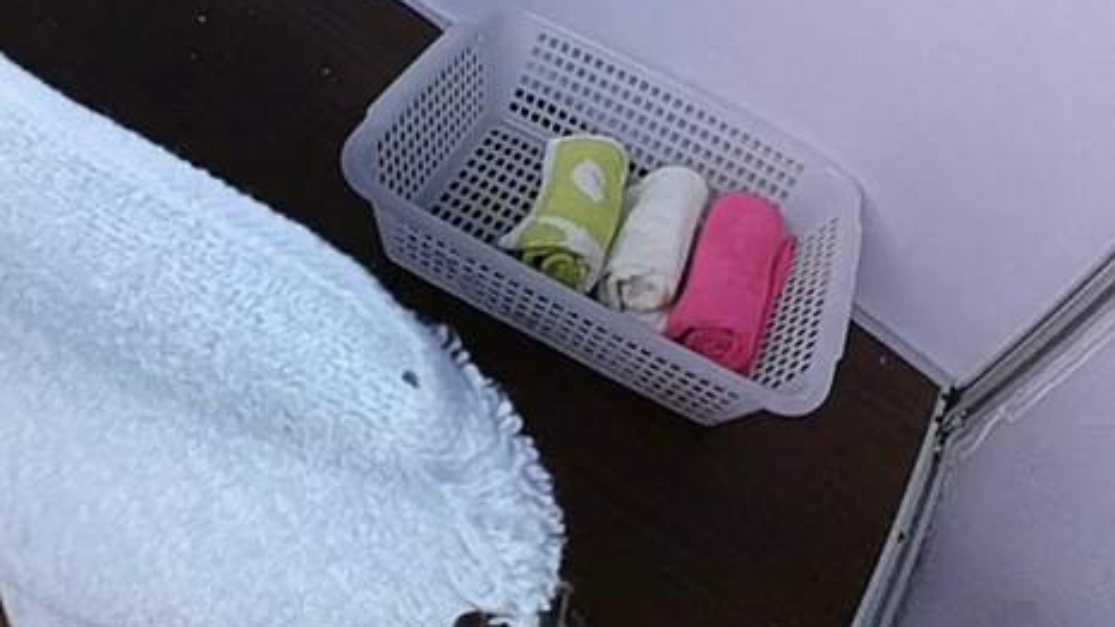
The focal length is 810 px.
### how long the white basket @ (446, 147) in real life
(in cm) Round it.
35 cm

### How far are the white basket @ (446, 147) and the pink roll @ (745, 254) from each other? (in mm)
244 mm

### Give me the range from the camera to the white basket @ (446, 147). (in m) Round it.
0.63 m

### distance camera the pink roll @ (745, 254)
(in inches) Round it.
23 in

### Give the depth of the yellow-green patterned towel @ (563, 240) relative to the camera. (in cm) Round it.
56 cm

